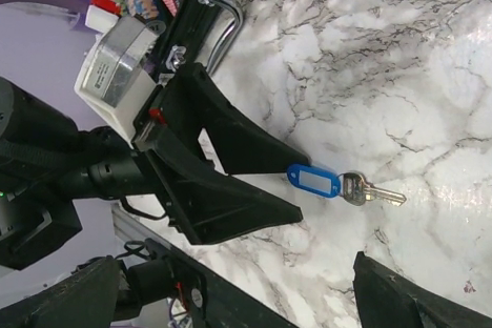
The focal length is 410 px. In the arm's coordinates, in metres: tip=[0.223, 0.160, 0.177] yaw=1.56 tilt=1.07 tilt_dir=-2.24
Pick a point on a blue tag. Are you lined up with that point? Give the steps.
Blue tag: pixel (315, 180)
Spot straight below the gripper: (474, 191)
Gap right in the image ≈ -0.123 m
Gap up in the image ≈ -0.014 m (measured in the arm's xy plane; from this camera angle, the point appears above the landing spot)
Image right, in the arm's axes = (cos(yaw), sin(yaw)) = (cos(1.56), sin(1.56)) = (0.011, 1.000)
Image up, in the arm's axes = (-sin(yaw), cos(yaw)) = (-1.000, 0.011)
Move = gap right × image right + gap up × image up = -0.123 × (0.011, 1.000) + (-0.014) × (-1.000, 0.011) = (0.013, -0.123) m
Goal = tip + move = (0.223, 0.160) + (0.013, -0.123) = (0.236, 0.037) m
Distance to move = √(0.013² + (-0.123)²) = 0.124 m
Lined up (within 0.02 m)? 0.124 ≥ 0.02, so no
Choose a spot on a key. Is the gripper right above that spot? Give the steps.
Key: pixel (360, 190)
Spot straight below the gripper: (474, 191)
Gap right in the image ≈ -0.083 m
Gap up in the image ≈ -0.016 m
Image right, in the arm's axes = (cos(yaw), sin(yaw)) = (cos(1.56), sin(1.56)) = (0.011, 1.000)
Image up, in the arm's axes = (-sin(yaw), cos(yaw)) = (-1.000, 0.011)
Move = gap right × image right + gap up × image up = -0.083 × (0.011, 1.000) + (-0.016) × (-1.000, 0.011) = (0.015, -0.083) m
Goal = tip + move = (0.223, 0.160) + (0.015, -0.083) = (0.238, 0.077) m
Distance to move = √(0.015² + (-0.083)²) = 0.084 m
Lined up (within 0.02 m)? 0.084 ≥ 0.02, so no
